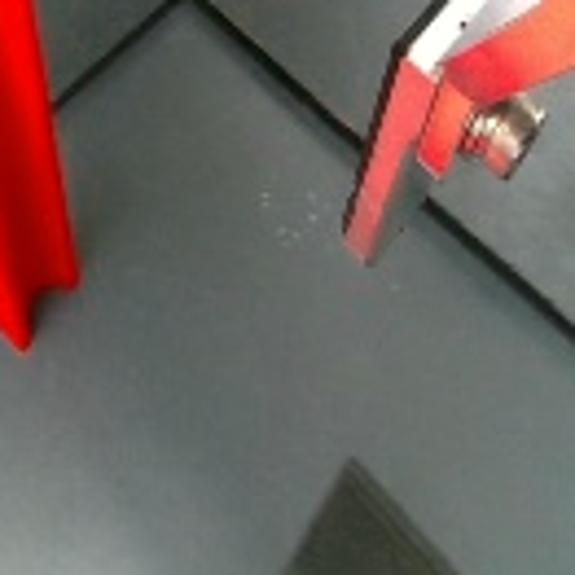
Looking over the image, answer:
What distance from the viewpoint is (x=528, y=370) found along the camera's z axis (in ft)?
1.096

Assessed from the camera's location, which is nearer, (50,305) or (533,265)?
(50,305)

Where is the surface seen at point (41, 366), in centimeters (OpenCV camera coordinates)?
(-11.0, 2.7, 30.0)

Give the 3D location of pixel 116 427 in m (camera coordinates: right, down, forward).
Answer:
(-0.074, 0.045, 0.294)

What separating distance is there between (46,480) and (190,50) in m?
0.199

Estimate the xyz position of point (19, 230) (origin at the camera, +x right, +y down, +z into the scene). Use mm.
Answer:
(-111, -17, 274)

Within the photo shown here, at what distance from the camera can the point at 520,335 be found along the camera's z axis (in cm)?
34.1

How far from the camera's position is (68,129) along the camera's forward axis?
35.3cm

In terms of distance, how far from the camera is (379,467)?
1.003ft

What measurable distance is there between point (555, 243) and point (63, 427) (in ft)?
0.747

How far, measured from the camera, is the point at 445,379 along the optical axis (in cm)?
32.6

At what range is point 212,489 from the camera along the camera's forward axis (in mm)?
291

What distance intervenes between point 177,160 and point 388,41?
4.59 inches

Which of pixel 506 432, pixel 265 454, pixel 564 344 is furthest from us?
pixel 564 344

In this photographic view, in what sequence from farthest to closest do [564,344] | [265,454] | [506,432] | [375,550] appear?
[564,344] → [506,432] → [265,454] → [375,550]

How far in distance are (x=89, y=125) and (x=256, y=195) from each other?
0.310 feet

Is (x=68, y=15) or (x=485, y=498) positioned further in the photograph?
(x=68, y=15)

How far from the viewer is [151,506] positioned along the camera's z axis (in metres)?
0.284

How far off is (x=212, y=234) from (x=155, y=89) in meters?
0.079

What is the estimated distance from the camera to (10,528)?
0.890ft

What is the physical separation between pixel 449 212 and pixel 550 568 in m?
0.123

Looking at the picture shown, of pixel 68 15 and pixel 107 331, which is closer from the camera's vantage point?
pixel 107 331

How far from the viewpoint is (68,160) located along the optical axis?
34.4 cm
